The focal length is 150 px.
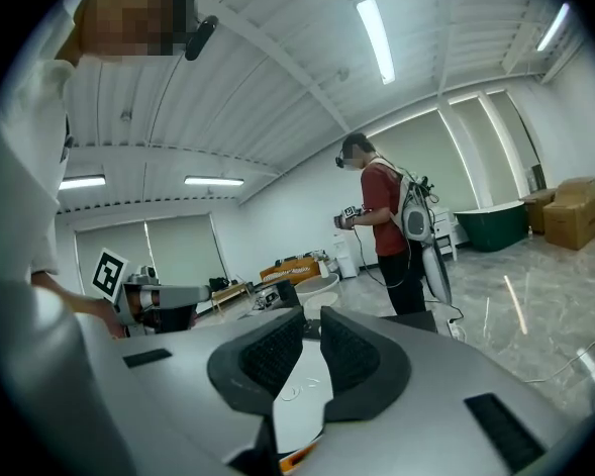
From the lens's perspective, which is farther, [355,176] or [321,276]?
[355,176]

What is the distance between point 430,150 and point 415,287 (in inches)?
109.89

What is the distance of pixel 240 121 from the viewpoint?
1820mm

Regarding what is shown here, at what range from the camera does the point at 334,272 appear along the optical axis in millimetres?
2850

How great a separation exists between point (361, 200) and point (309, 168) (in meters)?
1.403

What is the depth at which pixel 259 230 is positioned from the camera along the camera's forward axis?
457.9 cm

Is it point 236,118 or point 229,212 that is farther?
point 229,212

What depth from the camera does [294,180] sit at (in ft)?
11.738

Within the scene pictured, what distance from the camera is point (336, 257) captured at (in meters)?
2.925

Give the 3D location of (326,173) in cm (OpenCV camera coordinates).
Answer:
(62.7, -140.6, 309.7)

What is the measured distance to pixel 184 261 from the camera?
11.615ft

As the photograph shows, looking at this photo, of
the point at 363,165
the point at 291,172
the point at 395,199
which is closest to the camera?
the point at 395,199

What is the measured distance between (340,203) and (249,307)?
113.81 inches

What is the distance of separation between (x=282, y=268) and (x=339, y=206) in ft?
6.817

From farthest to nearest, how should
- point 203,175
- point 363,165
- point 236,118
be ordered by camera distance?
point 203,175 > point 236,118 > point 363,165

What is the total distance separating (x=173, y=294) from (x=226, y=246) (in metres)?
4.499

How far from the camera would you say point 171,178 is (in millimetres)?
2418

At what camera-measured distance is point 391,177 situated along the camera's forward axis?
27.95 inches

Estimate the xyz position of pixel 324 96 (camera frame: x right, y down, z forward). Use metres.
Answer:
(0.339, -1.906, 1.567)

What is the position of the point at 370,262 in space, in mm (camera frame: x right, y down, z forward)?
(1466, 501, 2866)

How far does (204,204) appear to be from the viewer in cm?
397.1

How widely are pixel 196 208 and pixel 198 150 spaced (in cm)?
217.0
